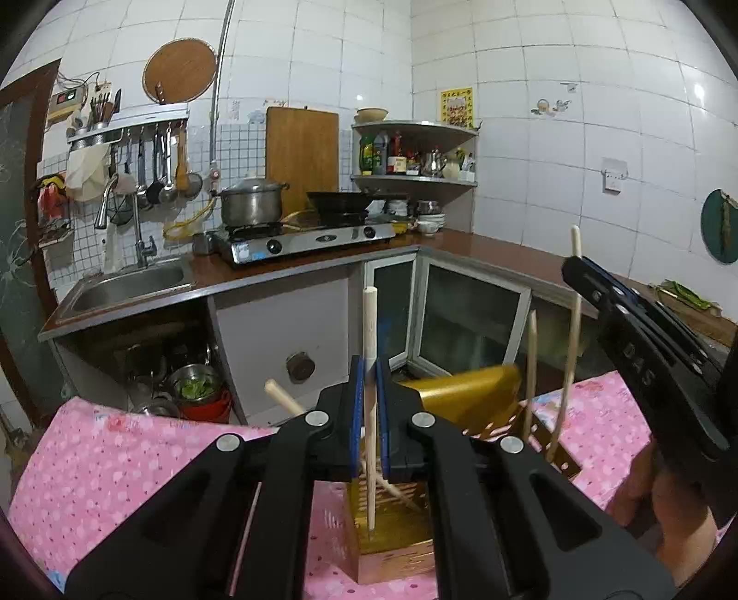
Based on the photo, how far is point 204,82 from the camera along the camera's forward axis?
86.4cm

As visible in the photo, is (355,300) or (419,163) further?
(419,163)

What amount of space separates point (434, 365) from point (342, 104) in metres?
1.549

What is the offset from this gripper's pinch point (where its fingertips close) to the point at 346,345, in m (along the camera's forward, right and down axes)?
(1.144, -0.103, 0.192)

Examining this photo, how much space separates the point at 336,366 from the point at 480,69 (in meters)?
1.907

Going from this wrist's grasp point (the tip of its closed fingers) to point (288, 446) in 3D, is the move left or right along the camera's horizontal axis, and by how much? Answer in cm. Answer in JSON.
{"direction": "left", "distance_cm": 2.1}

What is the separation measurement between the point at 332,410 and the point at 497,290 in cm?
107.0

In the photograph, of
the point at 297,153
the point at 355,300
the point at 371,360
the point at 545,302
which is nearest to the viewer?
the point at 371,360

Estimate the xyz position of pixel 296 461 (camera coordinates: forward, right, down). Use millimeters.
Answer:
(61, -18, 42)

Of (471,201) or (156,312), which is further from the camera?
(471,201)

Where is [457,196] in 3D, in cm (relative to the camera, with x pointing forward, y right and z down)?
(166.3, 55.8, -61.5)

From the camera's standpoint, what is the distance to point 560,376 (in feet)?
2.968

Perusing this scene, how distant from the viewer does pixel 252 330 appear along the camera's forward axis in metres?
0.932

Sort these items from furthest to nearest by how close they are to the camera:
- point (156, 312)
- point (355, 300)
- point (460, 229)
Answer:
1. point (460, 229)
2. point (355, 300)
3. point (156, 312)

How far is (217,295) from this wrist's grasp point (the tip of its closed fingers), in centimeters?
81.7

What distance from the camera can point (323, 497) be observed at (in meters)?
0.227

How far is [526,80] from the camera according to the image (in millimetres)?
1062

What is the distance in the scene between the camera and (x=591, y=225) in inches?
42.58

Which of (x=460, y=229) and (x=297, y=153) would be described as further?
(x=460, y=229)

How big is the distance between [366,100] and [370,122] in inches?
9.90

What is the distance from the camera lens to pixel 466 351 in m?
1.238

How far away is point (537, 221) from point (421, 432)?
1596mm

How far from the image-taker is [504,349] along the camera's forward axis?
1.061 m

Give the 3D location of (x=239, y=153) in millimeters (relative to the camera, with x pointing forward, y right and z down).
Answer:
(1141, -620, -674)

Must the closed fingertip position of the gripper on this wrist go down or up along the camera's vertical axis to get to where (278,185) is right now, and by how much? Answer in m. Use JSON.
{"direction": "up", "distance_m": 0.438}

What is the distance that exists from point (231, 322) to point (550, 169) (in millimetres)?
1623

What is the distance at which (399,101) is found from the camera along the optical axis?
64.23 inches
